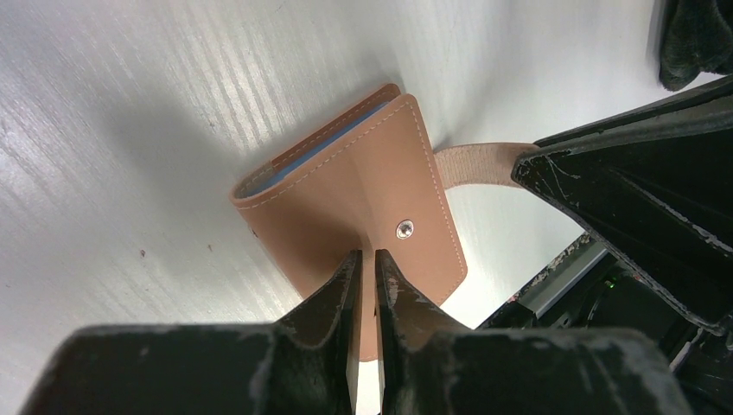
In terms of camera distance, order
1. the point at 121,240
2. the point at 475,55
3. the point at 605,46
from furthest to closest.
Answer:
the point at 605,46 → the point at 475,55 → the point at 121,240

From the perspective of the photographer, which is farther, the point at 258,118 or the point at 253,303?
the point at 253,303

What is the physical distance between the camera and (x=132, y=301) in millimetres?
125

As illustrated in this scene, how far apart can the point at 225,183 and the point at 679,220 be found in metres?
0.144

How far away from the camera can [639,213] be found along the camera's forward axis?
0.389 feet

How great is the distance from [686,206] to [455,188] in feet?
0.325

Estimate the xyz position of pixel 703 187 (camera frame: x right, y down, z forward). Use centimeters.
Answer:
(9.2, -0.6, 10.3)

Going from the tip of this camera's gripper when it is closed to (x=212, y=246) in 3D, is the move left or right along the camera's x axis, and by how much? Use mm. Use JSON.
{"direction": "left", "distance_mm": 56}

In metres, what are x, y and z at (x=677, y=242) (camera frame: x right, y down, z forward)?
(0.094, 0.010, 0.114)

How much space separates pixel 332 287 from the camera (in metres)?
0.100

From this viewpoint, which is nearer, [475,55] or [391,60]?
[391,60]

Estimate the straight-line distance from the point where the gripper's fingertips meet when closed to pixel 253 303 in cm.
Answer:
5.1

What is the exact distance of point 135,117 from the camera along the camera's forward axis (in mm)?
106

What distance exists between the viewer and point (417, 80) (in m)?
0.154

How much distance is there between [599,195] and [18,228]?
176mm

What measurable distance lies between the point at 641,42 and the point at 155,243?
294 millimetres

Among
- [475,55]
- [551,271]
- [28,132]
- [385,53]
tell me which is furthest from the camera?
[551,271]

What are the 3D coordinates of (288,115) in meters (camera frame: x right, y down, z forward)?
(-0.029, -0.032, 0.130)

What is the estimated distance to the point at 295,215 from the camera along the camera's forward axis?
0.128m

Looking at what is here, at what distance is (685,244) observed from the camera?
0.112 m

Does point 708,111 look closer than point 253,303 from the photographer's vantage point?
Yes

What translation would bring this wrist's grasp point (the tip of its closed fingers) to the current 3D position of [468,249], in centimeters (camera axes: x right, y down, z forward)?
(5.8, 0.5, 7.0)

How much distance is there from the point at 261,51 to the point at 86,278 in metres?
0.090

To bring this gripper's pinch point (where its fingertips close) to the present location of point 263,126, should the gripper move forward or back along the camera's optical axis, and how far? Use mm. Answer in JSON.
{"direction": "back", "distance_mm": 23}

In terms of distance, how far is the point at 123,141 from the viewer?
0.106 metres

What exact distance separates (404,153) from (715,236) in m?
0.098

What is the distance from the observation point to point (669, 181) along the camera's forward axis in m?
0.108
